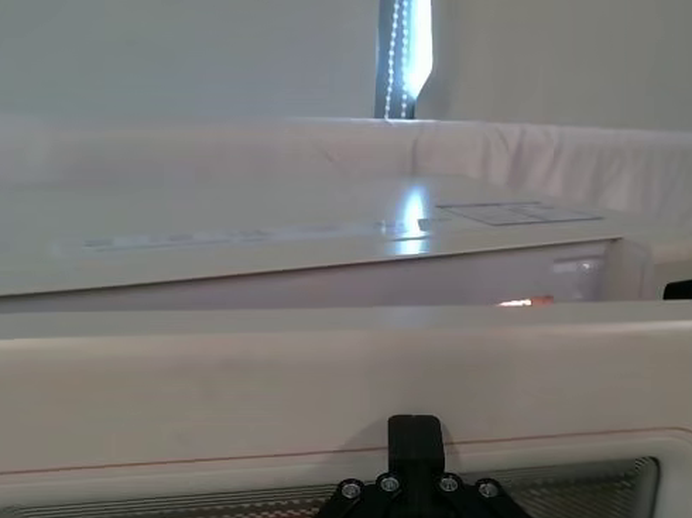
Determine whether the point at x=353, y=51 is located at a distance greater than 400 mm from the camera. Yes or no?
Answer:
yes
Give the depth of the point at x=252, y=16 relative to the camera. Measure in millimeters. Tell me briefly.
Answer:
The point at x=252, y=16 sits 723 mm from the camera.
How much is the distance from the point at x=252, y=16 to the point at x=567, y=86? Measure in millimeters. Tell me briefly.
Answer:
From the point at x=252, y=16 to the point at x=567, y=86 it is 525 mm.
